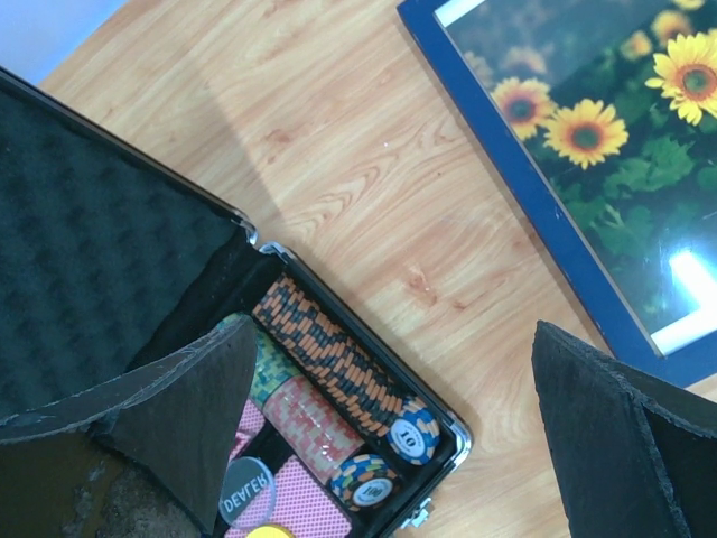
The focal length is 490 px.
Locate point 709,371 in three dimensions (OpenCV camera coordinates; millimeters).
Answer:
(213, 62, 274)

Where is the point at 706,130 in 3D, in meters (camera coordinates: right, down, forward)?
(0.222, -0.088, 0.290)

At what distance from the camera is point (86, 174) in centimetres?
30.4

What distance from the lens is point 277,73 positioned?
1.416 feet

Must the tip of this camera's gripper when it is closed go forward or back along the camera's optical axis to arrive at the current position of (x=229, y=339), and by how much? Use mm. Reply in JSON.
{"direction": "back", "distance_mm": 22}

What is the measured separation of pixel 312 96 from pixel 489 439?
30.6 cm

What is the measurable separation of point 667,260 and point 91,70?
0.556m

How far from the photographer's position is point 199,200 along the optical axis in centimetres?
34.3

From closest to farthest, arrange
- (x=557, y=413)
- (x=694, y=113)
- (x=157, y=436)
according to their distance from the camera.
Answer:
(x=157, y=436) → (x=557, y=413) → (x=694, y=113)

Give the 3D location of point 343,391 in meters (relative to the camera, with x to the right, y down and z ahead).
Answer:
(-0.010, 0.083, 0.327)

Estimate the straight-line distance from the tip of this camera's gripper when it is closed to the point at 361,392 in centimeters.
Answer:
18.5

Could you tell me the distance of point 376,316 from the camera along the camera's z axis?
1.207 ft

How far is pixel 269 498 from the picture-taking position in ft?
1.157

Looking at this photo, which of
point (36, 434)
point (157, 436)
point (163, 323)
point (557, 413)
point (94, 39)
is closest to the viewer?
point (36, 434)

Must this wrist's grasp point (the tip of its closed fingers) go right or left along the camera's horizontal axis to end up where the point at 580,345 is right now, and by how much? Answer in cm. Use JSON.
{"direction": "right", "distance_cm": 4.4}

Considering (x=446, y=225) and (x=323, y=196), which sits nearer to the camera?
(x=446, y=225)

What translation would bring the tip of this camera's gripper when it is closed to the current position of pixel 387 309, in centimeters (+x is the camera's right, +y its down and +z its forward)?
(1.2, 1.2, 21.6)

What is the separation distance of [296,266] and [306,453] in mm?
130

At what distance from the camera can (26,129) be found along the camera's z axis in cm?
27.6

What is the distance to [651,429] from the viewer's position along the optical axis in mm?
77

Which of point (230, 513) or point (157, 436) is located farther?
point (230, 513)

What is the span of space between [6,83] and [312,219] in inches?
8.12

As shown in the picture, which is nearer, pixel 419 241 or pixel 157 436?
pixel 157 436

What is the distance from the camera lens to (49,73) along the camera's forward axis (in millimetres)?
538

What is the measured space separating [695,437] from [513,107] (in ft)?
1.027

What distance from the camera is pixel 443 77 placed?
361mm

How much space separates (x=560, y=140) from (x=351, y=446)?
251mm
